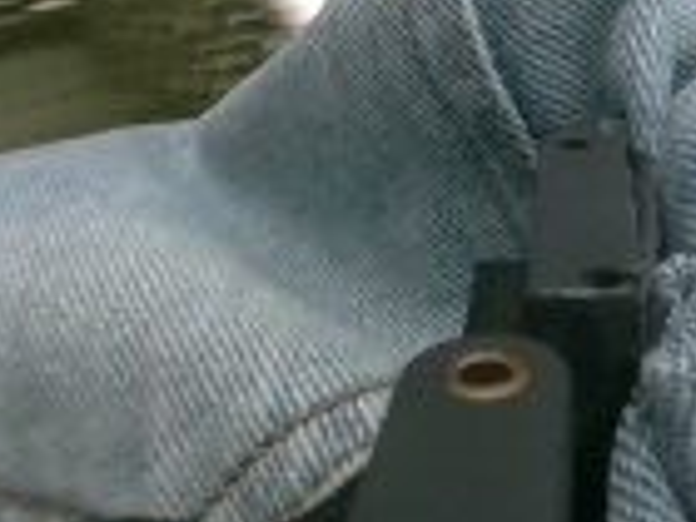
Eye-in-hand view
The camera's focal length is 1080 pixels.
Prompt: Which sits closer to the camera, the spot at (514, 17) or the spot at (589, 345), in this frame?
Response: The spot at (589, 345).

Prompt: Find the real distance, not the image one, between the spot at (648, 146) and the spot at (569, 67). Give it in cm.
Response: 1.8 centimetres.

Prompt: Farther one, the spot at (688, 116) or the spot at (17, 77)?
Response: The spot at (17, 77).

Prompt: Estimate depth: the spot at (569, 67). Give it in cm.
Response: 11.0 centimetres.

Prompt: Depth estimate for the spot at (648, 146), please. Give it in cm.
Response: 9.6 centimetres.

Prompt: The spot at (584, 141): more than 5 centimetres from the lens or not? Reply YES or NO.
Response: YES.

